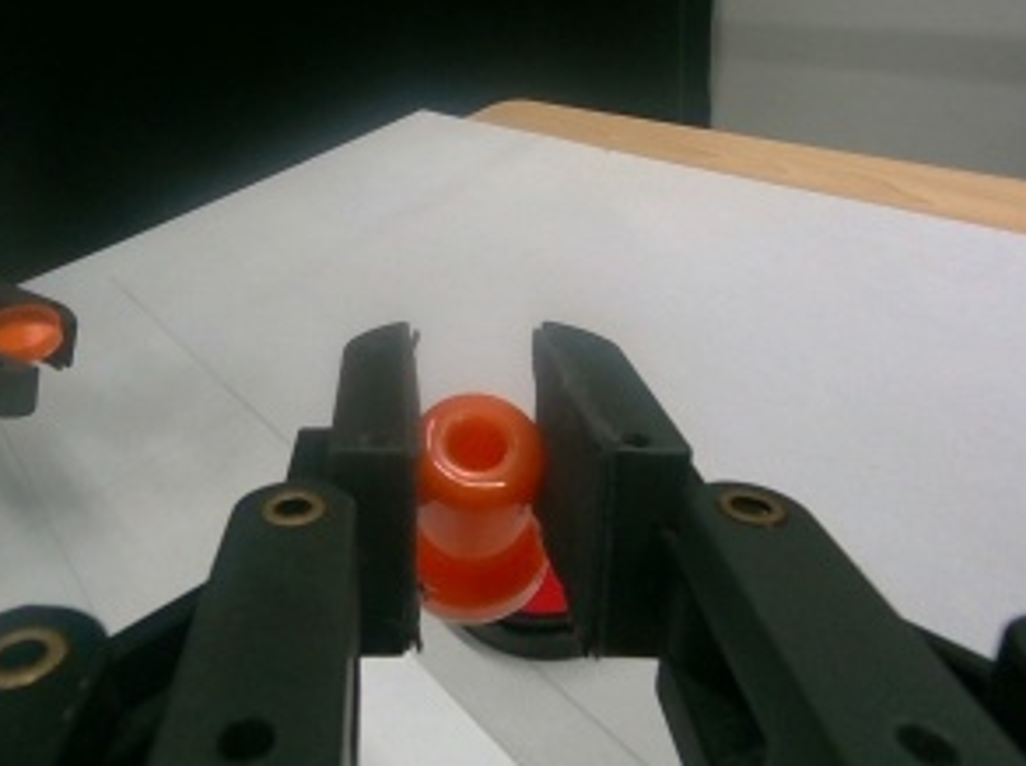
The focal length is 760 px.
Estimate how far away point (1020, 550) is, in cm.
20.9
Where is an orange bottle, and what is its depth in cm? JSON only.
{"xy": [477, 543], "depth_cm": 9.5}
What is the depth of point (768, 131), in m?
1.668
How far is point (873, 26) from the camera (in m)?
1.436
